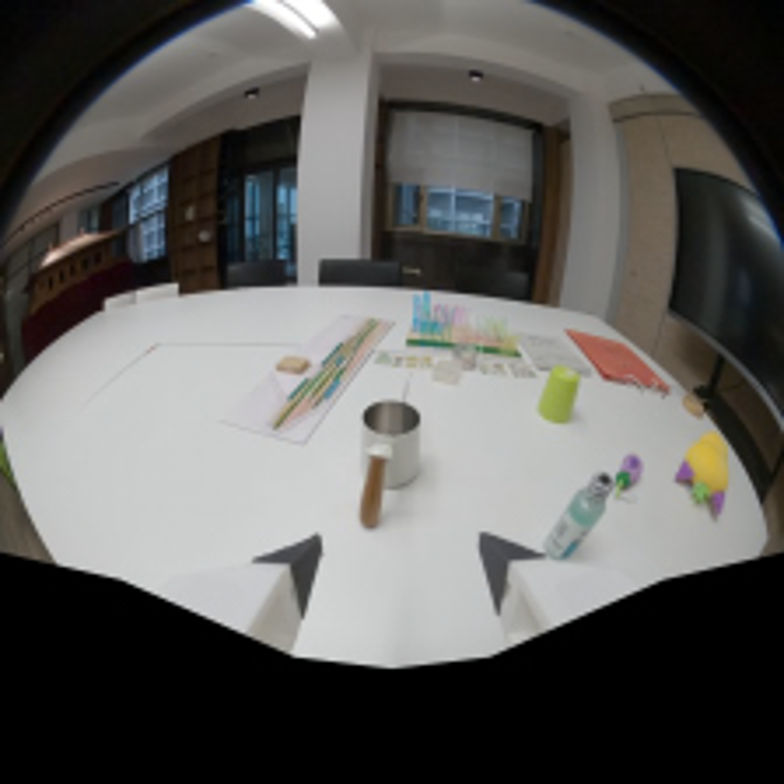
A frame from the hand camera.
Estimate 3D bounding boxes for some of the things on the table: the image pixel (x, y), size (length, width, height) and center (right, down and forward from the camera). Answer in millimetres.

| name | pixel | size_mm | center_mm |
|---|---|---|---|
| teal bottle | [586, 505] | [40, 28, 118] | [190, 141, 255] |

